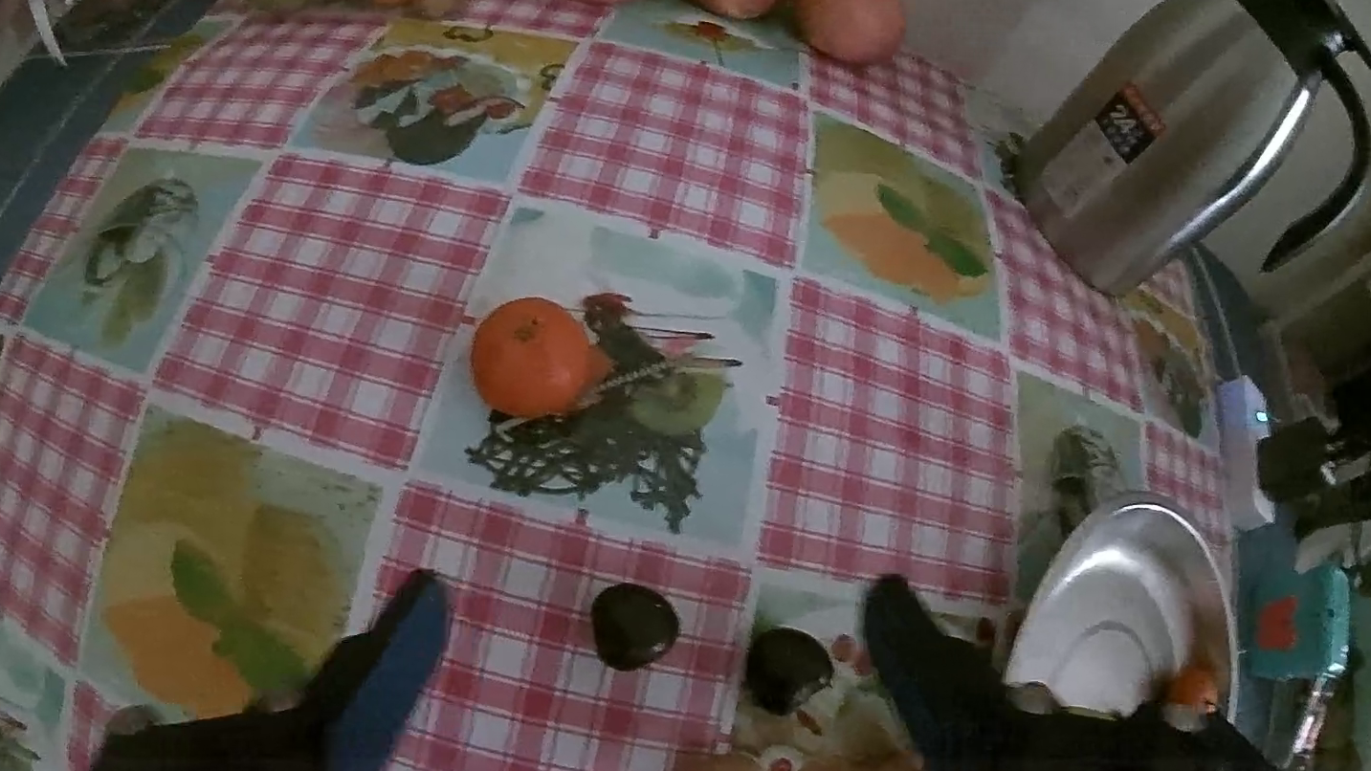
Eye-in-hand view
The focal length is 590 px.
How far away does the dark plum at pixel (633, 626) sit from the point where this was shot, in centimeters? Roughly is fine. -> I'd estimate 17 centimeters.
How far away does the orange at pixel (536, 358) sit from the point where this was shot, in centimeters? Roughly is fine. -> I'd estimate 18 centimeters.
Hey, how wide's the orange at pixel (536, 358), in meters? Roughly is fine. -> Roughly 0.04 meters.
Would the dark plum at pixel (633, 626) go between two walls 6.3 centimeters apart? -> yes
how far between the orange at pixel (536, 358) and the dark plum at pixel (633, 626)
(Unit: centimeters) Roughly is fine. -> Close to 9 centimeters.
